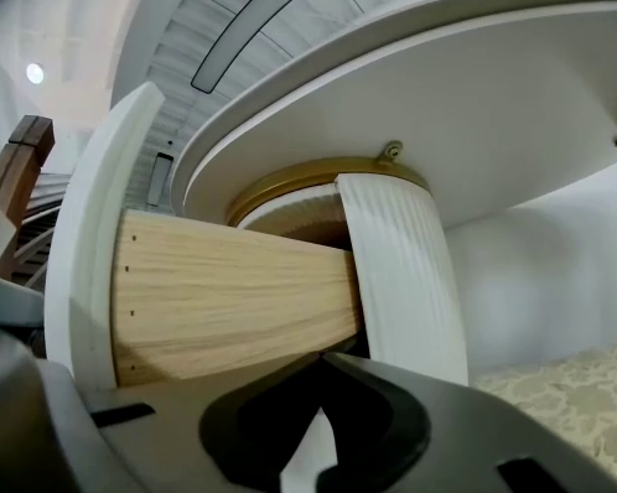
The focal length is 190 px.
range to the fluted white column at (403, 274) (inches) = 6.3
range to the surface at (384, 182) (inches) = 7.4
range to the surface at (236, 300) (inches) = 3.6
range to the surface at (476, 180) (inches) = 9.5
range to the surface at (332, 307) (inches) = 5.6
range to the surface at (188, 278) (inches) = 3.1
